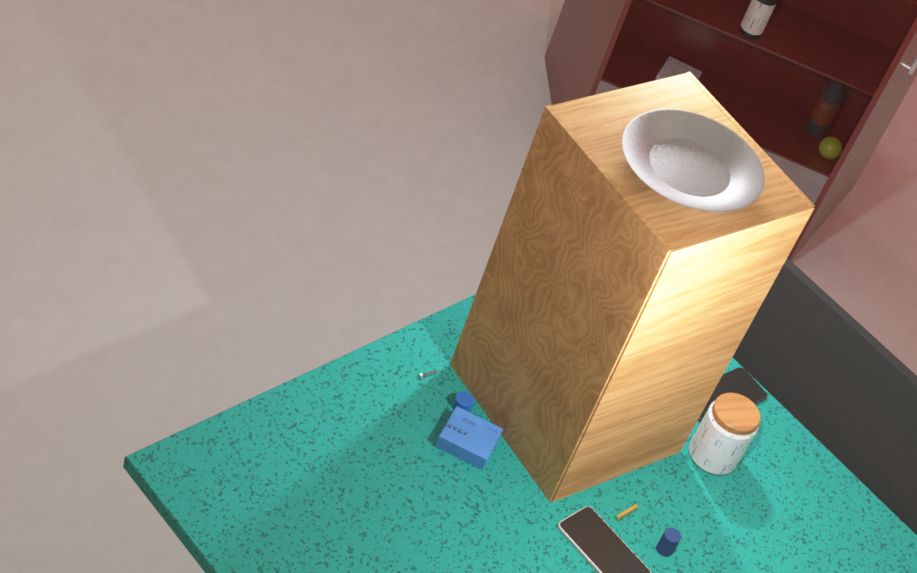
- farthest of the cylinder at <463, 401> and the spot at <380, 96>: spot at <380, 96>
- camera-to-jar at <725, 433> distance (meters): 2.7
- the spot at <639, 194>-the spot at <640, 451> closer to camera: spot at <639, 194>
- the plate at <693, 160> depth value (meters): 2.4
